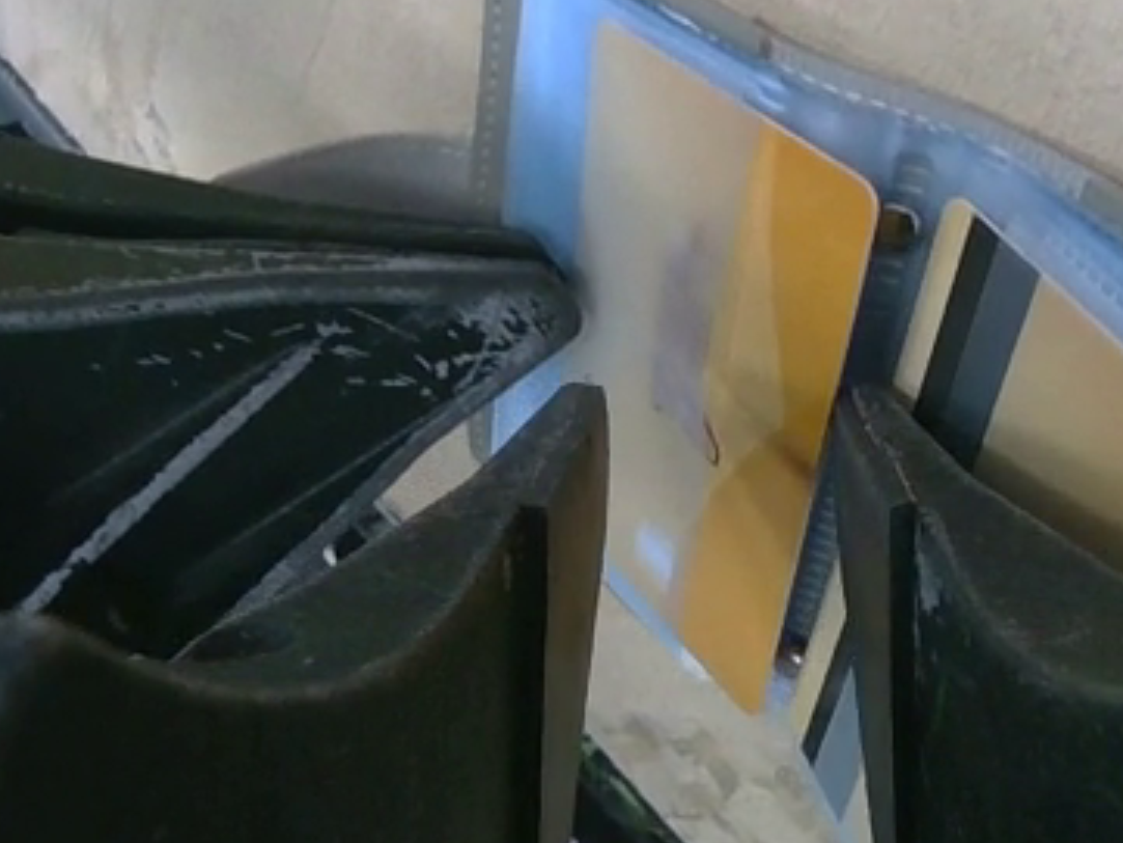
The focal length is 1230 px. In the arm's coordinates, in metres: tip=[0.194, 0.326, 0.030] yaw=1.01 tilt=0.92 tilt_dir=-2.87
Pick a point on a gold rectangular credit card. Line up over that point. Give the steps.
Gold rectangular credit card: pixel (726, 231)
Going straight down, the gripper lands at: (770, 385)
Gap right in the image: about -0.007 m
Gap up in the image: about 0.019 m
Image right, in the arm's axes = (cos(yaw), sin(yaw)) = (cos(1.01), sin(1.01)) = (0.532, 0.847)
Image up, in the arm's axes = (-sin(yaw), cos(yaw)) = (-0.847, 0.532)
Move = gap right * image right + gap up * image up = -0.007 * (0.532, 0.847) + 0.019 * (-0.847, 0.532) = (-0.020, 0.004) m
Goal = tip + move = (0.194, 0.326) + (-0.020, 0.004) = (0.174, 0.330) m
Length of the move = sqrt((-0.020)^2 + 0.004^2) = 0.02040 m
Lined up already (within 0.02 m)? 0.02040 >= 0.02, so no
